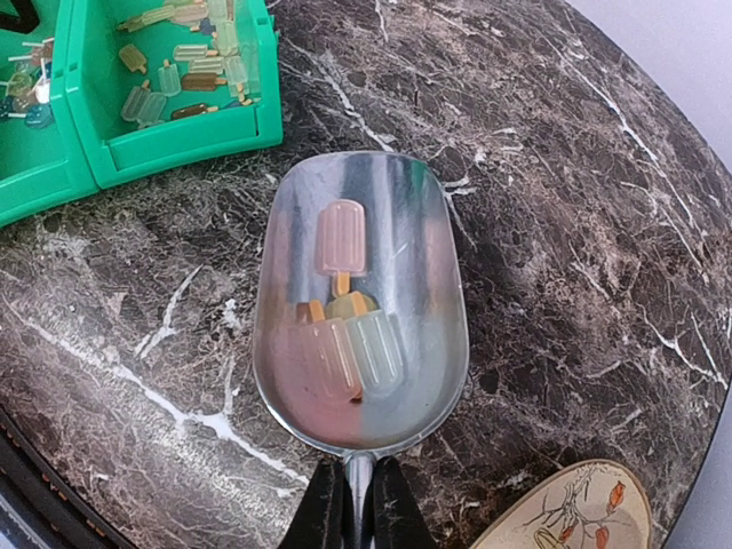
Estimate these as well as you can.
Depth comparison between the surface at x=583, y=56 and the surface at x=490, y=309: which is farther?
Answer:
surface at x=583, y=56
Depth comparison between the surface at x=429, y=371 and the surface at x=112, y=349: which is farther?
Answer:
surface at x=112, y=349
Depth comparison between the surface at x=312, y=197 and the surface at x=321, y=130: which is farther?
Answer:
surface at x=321, y=130
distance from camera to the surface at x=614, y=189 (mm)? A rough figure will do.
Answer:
307
